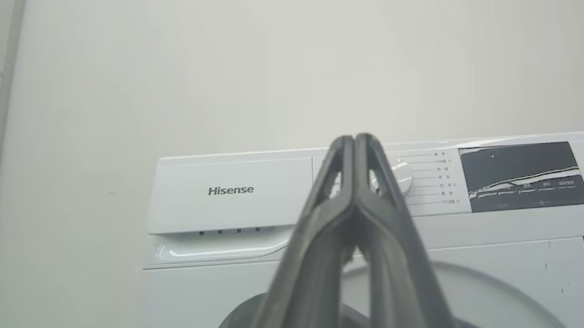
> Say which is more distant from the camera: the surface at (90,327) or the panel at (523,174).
The surface at (90,327).
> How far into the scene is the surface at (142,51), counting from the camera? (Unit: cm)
117.3 centimeters.
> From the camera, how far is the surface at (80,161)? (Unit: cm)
115.1 centimeters.
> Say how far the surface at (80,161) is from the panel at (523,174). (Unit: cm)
109.0 centimeters.
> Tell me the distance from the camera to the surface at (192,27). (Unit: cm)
116.7 centimeters.
